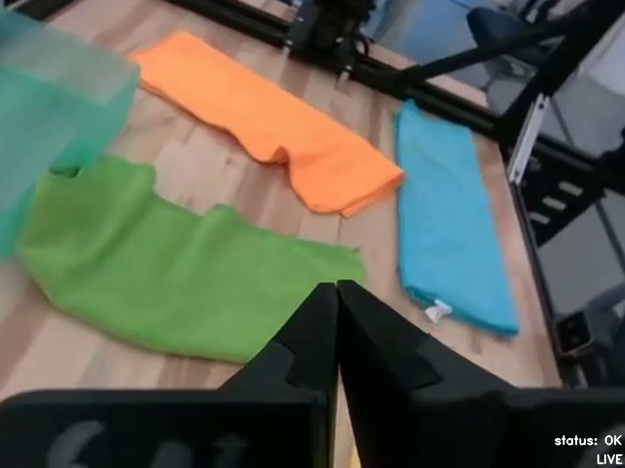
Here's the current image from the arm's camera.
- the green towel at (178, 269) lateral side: left
